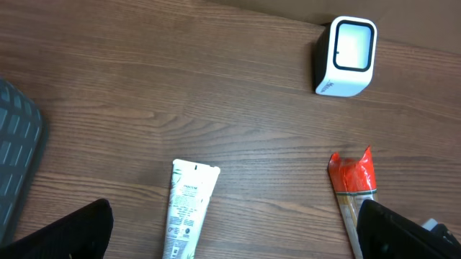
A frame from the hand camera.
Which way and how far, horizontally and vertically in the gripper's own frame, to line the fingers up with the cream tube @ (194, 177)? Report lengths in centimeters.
It's 5.9 centimeters to the left and 15.7 centimeters down.
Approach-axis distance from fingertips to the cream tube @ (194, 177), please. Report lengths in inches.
Around 9.0 inches forward.
